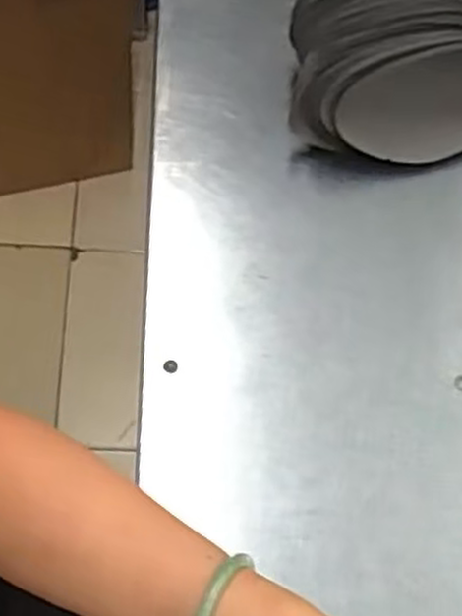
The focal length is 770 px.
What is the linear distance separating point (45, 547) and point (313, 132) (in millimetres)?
369

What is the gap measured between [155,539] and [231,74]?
0.427m

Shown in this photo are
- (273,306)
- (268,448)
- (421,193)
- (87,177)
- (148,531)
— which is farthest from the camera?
(87,177)

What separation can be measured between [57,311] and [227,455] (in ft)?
3.263

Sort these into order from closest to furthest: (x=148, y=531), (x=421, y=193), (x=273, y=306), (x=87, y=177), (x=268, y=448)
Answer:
(x=148, y=531), (x=268, y=448), (x=273, y=306), (x=421, y=193), (x=87, y=177)

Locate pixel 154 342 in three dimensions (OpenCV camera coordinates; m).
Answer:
(-0.052, 0.024, 0.515)

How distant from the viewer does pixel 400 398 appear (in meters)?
0.520

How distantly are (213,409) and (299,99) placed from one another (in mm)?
239

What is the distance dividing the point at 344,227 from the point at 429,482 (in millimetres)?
200

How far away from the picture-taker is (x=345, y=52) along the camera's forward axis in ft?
1.866

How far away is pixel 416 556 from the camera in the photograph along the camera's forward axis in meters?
0.456

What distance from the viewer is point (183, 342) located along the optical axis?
1.693 feet

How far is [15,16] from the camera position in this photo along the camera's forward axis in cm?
119.6

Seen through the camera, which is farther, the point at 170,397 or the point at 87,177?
the point at 87,177

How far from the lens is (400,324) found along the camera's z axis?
0.549 meters

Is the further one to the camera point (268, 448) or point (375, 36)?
point (375, 36)

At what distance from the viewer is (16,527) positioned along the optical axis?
1.197 feet

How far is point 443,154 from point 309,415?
0.242m

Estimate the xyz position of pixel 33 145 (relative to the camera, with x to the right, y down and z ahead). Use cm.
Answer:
(-35.6, -28.6, 139.8)

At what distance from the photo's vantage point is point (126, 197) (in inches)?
59.46

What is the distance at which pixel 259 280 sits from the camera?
54.9 centimetres

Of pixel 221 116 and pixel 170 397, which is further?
pixel 221 116

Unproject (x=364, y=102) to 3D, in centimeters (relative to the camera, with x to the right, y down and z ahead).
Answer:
(9.2, -14.1, 57.1)
